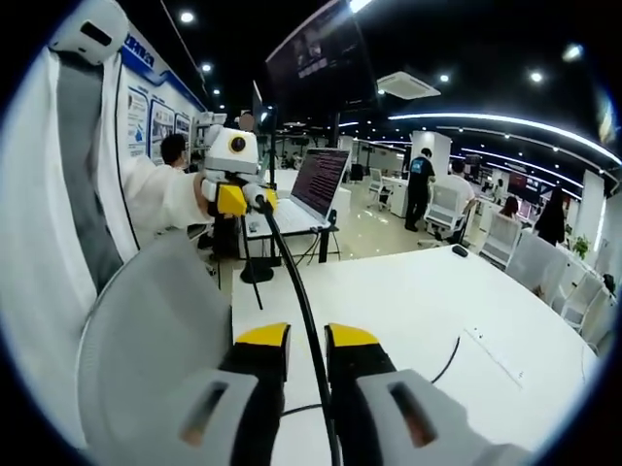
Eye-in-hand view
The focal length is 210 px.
Measured in 3D, the distance from pixel (389,109) to pixel (394,135) is 3.1 feet.
Measured from the camera, pixel (271,368) is 0.2 feet away.
Along the camera's viewing axis, pixel (437,278) is 2.2 feet out.
The 3D distance between pixel (437,278) and pixel (254,148) comes to 2.4 feet.
Pixel (228,292) is at a depth of 5.1 feet.
